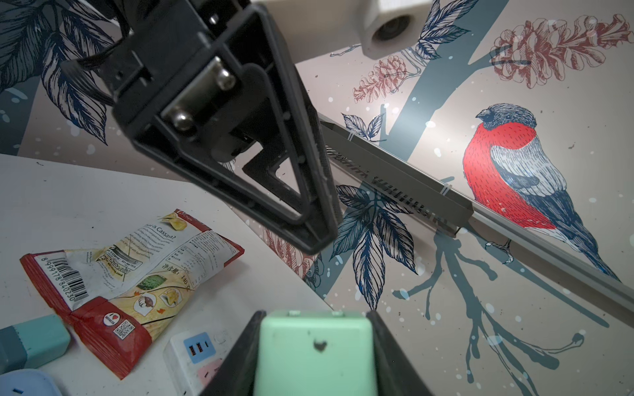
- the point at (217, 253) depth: 43.9cm.
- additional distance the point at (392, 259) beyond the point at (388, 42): 49.6cm.
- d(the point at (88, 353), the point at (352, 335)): 35.6cm.
